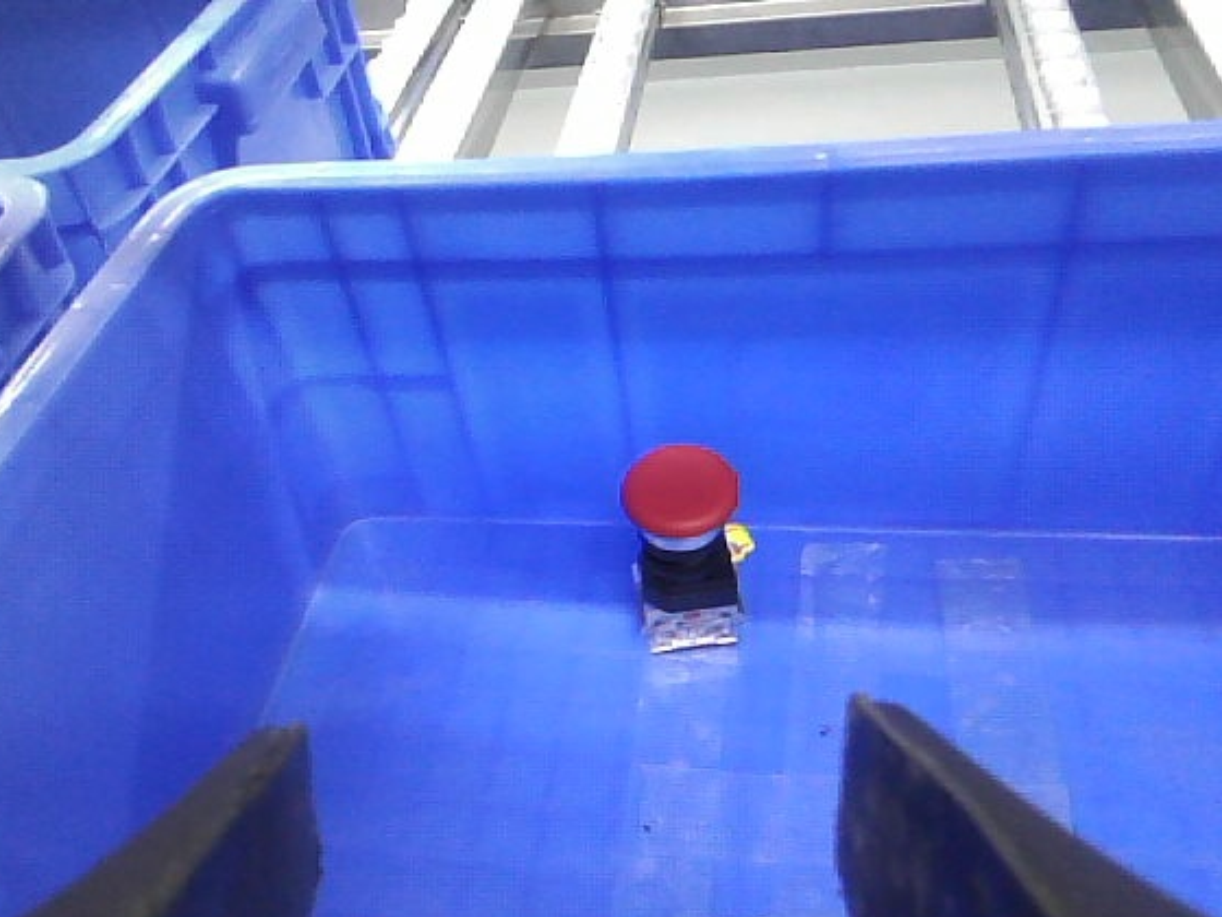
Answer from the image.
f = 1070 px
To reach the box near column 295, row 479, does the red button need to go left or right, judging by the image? Left
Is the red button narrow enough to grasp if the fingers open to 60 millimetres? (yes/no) Yes
